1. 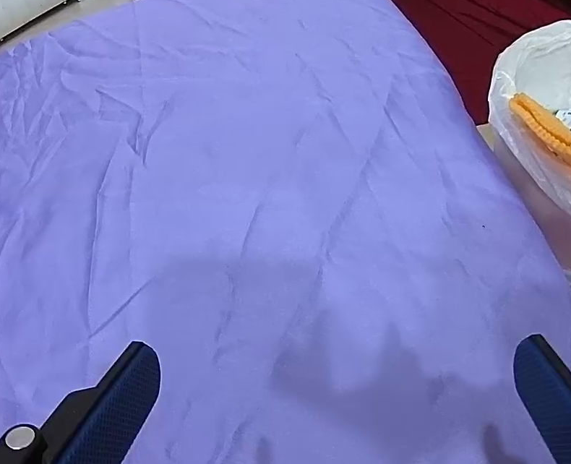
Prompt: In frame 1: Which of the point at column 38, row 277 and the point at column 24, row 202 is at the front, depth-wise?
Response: point at column 38, row 277

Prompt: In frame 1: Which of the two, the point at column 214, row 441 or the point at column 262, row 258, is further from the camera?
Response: point at column 262, row 258

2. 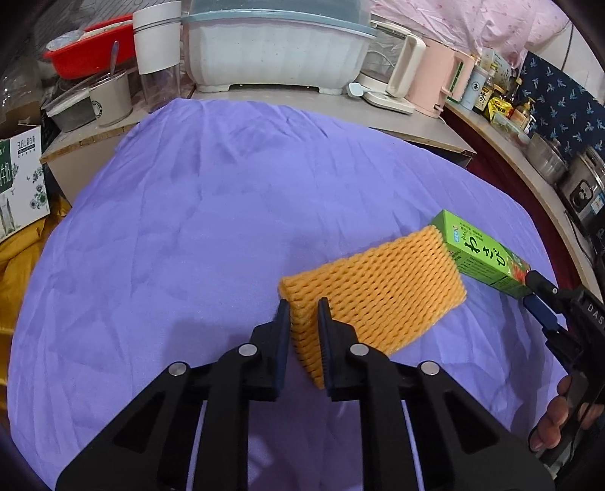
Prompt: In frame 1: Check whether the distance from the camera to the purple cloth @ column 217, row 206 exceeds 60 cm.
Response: no

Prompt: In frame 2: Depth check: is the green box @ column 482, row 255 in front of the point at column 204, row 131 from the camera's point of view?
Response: yes

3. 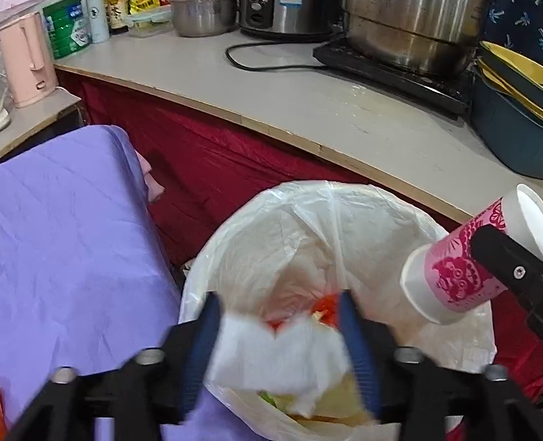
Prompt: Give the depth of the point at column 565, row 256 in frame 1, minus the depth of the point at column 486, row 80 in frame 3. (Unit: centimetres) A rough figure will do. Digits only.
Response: -6

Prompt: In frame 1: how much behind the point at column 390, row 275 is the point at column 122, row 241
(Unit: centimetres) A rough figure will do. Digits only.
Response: 4

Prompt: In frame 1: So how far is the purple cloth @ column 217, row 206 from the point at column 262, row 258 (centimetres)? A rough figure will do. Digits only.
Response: 5

